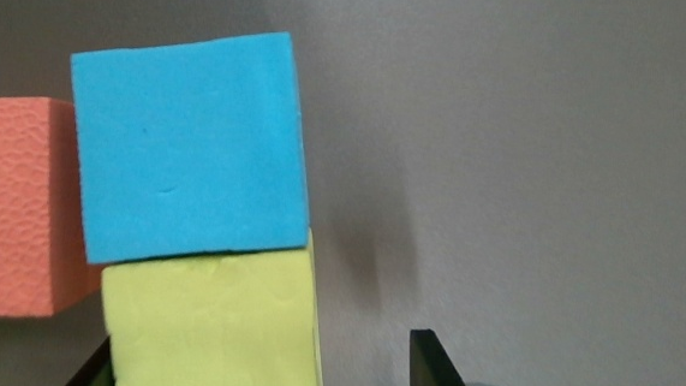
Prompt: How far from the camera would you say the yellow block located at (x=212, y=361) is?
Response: 125 millimeters

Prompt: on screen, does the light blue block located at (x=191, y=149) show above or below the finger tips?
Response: above

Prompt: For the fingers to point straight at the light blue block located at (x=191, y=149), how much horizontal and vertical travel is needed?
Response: left: 20 millimeters; up: 69 millimeters

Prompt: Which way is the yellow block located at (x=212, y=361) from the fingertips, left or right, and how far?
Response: left: 14 millimeters

